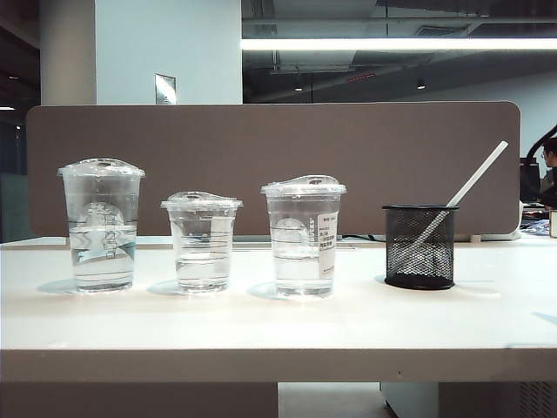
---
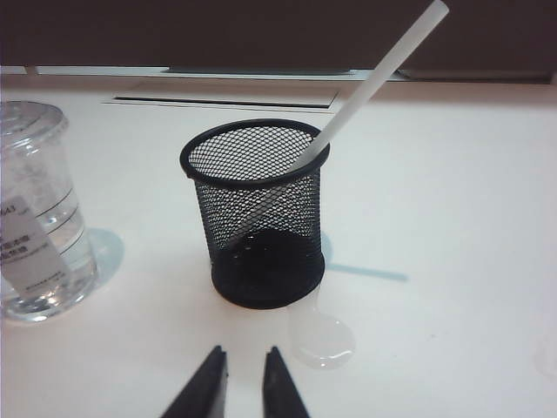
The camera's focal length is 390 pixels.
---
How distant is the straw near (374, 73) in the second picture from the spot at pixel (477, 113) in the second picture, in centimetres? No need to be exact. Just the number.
40

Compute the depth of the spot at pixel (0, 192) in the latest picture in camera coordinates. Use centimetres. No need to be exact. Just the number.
21

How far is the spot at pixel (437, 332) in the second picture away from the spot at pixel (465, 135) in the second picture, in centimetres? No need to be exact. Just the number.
30

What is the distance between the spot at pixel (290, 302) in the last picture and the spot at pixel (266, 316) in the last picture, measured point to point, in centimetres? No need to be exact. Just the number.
2

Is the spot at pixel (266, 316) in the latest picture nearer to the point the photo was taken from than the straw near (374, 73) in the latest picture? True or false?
False.

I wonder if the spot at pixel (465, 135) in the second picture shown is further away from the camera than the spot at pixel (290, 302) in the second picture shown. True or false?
True.

